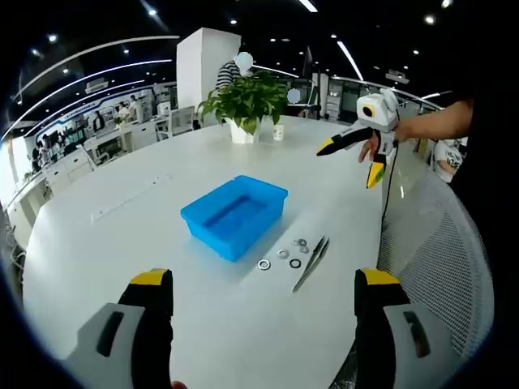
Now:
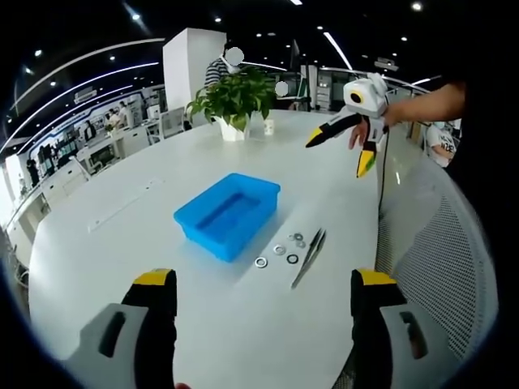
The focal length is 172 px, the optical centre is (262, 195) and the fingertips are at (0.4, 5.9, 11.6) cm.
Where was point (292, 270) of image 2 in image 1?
[294, 274]
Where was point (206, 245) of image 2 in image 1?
[211, 243]
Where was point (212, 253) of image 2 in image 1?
[216, 252]
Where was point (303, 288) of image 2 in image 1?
[305, 292]
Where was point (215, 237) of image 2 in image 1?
[220, 237]
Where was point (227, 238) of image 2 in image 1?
[232, 238]
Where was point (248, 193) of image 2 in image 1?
[255, 196]
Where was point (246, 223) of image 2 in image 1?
[252, 225]
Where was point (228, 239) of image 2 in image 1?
[233, 239]
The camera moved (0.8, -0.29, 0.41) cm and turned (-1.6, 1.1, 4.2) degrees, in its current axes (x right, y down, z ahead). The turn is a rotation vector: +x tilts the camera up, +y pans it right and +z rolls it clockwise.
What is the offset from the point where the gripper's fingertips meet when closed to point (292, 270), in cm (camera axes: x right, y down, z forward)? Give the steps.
Same point in image 1: (294, 274)
Lens distortion: small
Without the rotation = (294, 274) rotated by (1.6, -1.1, -4.2) degrees = (296, 266)
Shift in x = 296 - 292 = 4 px, too small to triangulate
Depth by eye ~ 23.0 cm
Right of the camera ~ 4.3 cm
Down from the camera ~ 10.9 cm
From the fingertips = (right, down, depth) - fingertips = (4.3, 10.9, 23.0) - (0.4, 5.9, 11.6) = (3.9, 5.0, 11.4) cm
Between the fingers? no
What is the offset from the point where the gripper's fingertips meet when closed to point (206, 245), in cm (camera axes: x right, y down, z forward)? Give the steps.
Same point in image 1: (211, 243)
Lens distortion: small
Without the rotation = (211, 243) rotated by (1.6, -1.1, -4.2) degrees = (211, 242)
Shift in x = 211 - 206 = 5 px, too small to triangulate
Depth by eye ~ 24.4 cm
Right of the camera ~ -8.6 cm
Down from the camera ~ 7.6 cm
From the fingertips = (right, down, depth) - fingertips = (-8.6, 7.6, 24.4) - (0.4, 5.9, 11.6) = (-9.0, 1.7, 12.8) cm
Between the fingers? no
